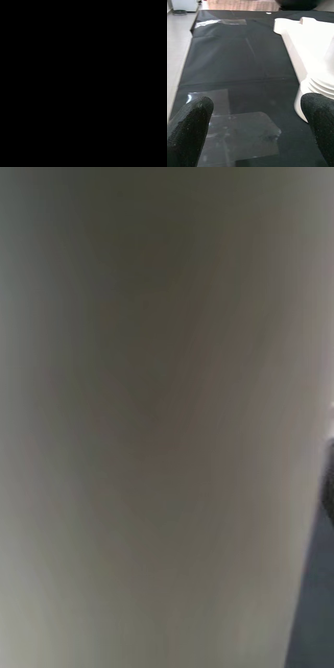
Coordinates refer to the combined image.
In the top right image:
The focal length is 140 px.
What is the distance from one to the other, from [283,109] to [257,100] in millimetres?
41

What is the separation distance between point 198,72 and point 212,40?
0.155 m

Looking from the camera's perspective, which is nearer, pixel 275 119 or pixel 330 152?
pixel 330 152

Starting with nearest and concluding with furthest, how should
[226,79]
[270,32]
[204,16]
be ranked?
[226,79] → [270,32] → [204,16]

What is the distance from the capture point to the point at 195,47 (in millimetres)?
359

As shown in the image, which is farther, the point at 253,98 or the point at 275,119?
the point at 253,98

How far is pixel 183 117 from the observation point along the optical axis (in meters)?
0.071

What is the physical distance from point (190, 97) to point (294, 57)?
217mm

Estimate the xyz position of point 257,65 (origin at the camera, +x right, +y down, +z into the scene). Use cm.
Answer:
(1.6, -3.7, 30.2)

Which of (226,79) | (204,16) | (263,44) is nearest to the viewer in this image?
(226,79)

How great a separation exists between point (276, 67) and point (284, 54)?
0.216ft

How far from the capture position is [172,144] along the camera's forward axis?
0.057 metres

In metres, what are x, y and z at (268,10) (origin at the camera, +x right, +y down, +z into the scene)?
(0.123, -0.506, 0.979)

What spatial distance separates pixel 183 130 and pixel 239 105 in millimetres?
150

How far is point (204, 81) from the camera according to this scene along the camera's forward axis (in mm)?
257

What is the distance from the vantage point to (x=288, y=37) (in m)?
0.358

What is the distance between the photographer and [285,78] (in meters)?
0.268

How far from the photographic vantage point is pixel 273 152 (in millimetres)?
158

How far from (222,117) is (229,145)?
0.042m

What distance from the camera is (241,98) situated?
225 mm

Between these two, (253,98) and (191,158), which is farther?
(253,98)

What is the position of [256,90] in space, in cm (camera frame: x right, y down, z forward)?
(1.1, 1.2, 24.0)

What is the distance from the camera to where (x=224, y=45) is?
37.4 cm
